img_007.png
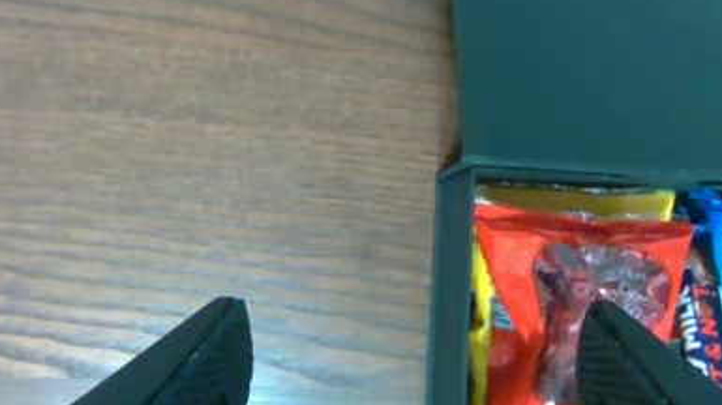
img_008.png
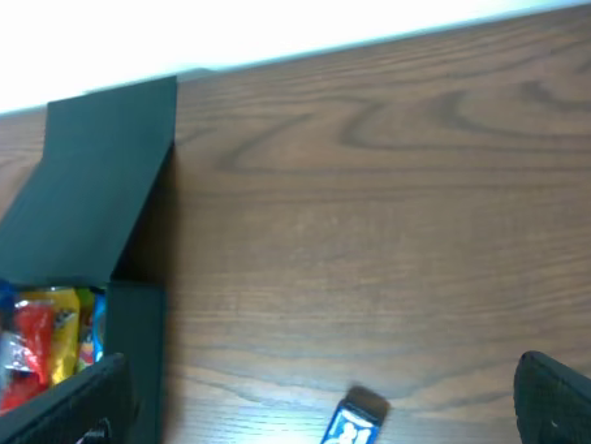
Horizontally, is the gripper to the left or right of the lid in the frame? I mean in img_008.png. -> right
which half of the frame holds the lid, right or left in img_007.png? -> right
